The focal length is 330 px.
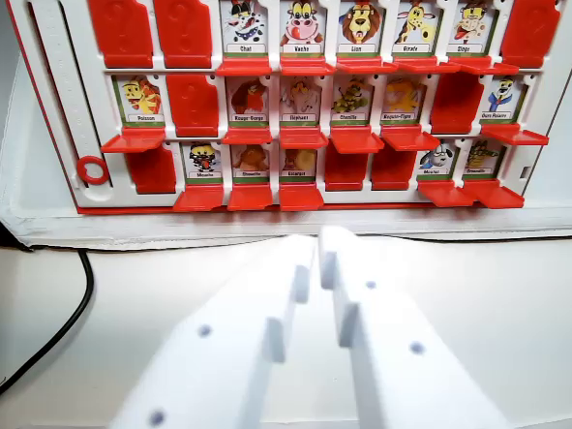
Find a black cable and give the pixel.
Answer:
(88, 286)

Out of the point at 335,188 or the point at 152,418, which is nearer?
the point at 152,418

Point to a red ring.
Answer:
[92,169]

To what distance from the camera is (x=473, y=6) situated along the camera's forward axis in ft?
0.60

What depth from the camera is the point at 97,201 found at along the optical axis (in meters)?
0.23

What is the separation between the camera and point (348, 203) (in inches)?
9.54

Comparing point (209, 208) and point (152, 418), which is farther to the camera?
point (209, 208)

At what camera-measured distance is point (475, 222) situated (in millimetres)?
255

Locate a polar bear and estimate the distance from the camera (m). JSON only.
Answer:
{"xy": [502, 99], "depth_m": 0.215}

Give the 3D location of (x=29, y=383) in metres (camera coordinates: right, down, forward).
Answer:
(-0.171, 0.112, 0.223)

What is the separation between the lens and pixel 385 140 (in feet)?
0.68

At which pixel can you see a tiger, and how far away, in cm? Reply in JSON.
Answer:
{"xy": [403, 101], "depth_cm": 21.0}

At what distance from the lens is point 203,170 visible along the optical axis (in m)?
0.23

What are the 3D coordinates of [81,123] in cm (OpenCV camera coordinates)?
(-12.3, -5.5, 19.9)

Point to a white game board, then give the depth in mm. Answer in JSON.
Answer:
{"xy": [56, 99], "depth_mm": 191}

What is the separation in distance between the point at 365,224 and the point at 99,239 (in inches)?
7.60

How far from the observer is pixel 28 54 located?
176 mm

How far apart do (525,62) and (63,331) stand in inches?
13.30

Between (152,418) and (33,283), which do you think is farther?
(33,283)

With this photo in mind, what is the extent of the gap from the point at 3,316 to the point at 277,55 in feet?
0.83

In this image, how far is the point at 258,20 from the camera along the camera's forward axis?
0.592 feet

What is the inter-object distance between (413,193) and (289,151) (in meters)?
0.09
